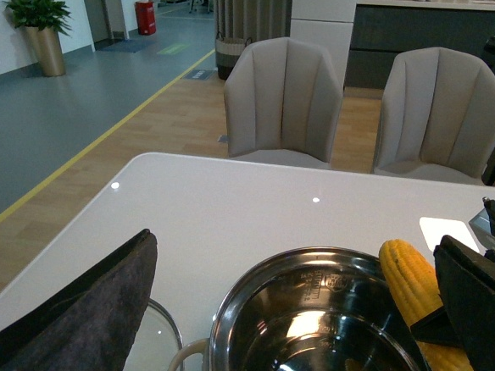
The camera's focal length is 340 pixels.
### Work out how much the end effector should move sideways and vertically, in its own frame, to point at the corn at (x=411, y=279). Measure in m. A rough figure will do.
right: 0.12 m, down: 0.15 m

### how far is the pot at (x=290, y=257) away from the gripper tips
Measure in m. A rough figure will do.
around 0.29 m

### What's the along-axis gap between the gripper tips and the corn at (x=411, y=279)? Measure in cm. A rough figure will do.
around 12 cm

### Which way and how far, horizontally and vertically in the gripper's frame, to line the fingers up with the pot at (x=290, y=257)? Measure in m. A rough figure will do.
right: 0.02 m, down: 0.20 m

